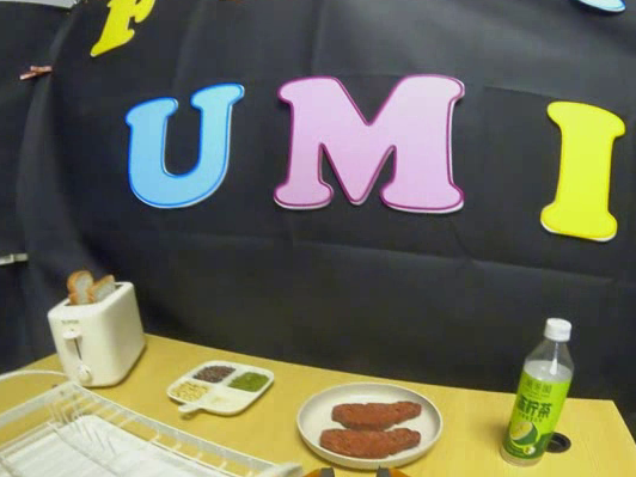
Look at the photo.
Check if pixel 341,452 is closer to camera than pixel 244,109. Yes or no?
Answer: Yes
In the actual world, pixel 313,257 is how far from pixel 341,452?
Answer: 41.9 cm
depth from camera for pixel 206,404
Answer: 53.1 cm
Tell me the distance from the camera to pixel 311,276.
Answer: 74.2 cm
Camera distance of pixel 52,251?
Answer: 95.0 cm
Estimate how far from the lens pixel 313,257 is.
Answer: 73.7 cm
